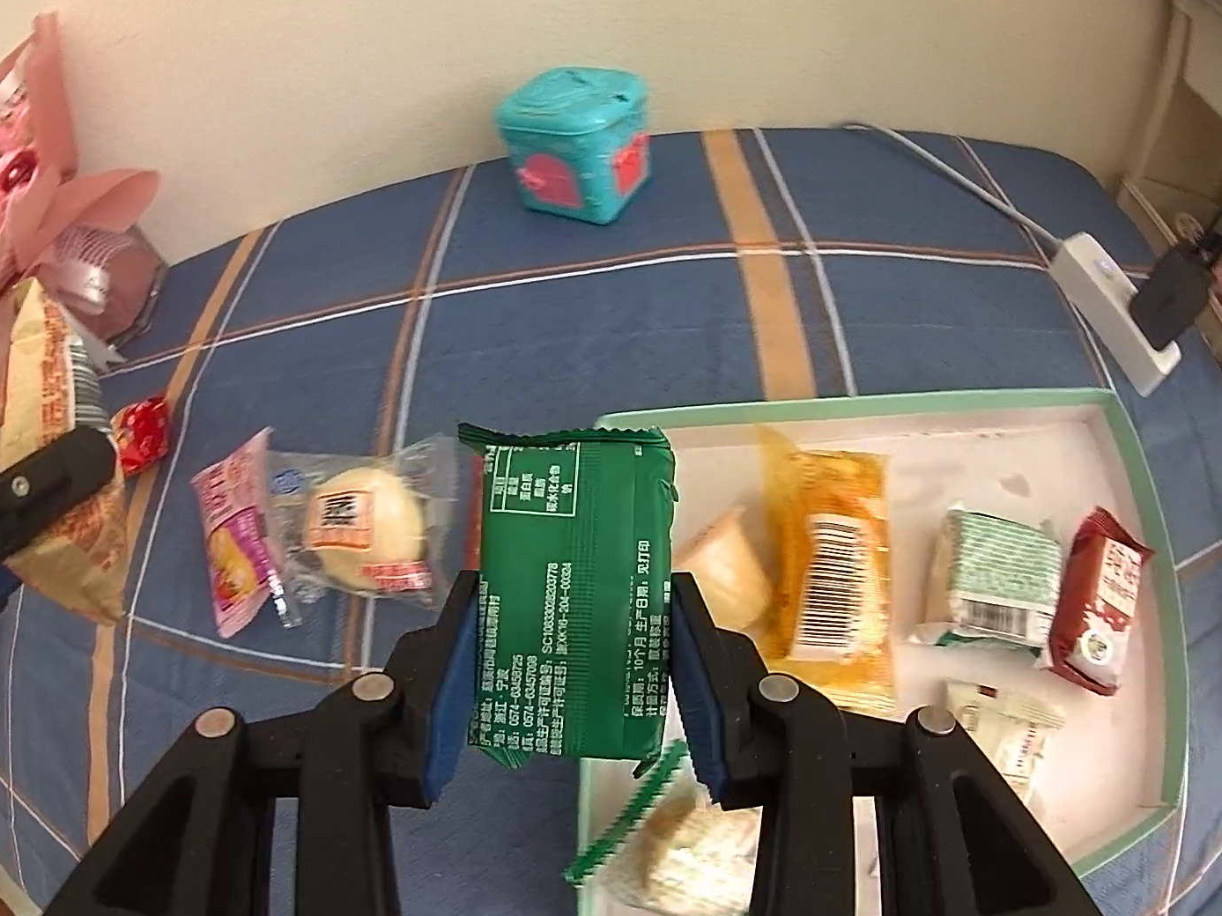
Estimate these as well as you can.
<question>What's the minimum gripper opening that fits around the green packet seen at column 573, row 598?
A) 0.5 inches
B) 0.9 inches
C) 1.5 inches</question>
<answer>C) 1.5 inches</answer>
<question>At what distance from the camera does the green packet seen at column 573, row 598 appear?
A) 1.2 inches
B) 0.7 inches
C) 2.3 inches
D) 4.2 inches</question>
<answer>D) 4.2 inches</answer>
